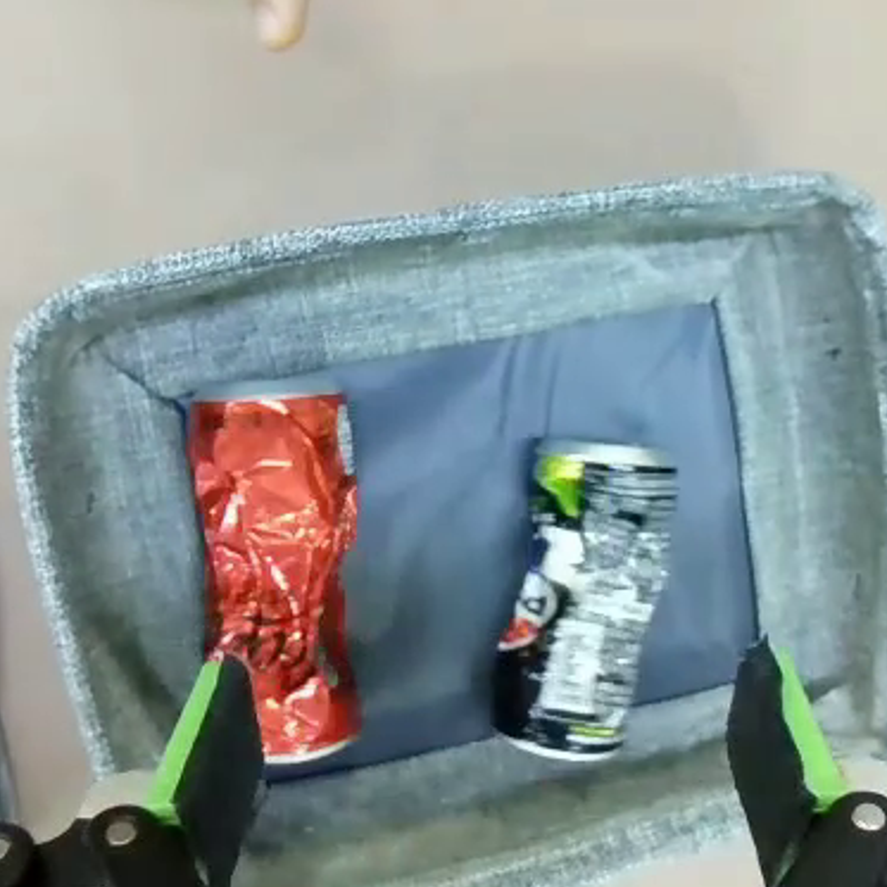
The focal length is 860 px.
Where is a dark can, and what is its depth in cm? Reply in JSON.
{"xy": [590, 593], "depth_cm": 29.0}
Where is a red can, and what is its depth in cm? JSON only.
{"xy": [274, 569], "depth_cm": 27.6}
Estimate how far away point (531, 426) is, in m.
0.33
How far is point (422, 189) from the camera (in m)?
0.32
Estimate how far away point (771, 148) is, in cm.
33.6
